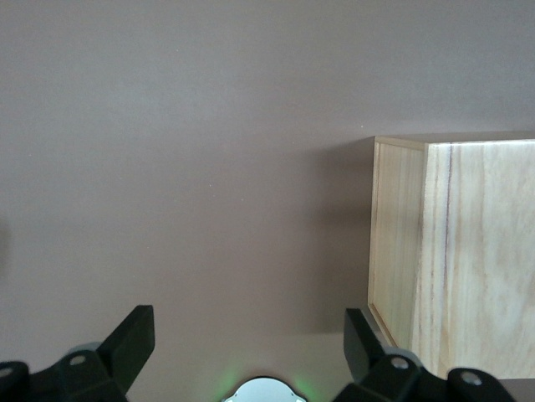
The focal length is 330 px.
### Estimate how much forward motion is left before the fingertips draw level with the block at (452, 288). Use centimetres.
Roughly 26.2cm ahead of the tips.

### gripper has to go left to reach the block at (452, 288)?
no

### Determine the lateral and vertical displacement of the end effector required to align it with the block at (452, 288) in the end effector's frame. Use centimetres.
It's 25.4cm right and 7.3cm down in the gripper's frame.

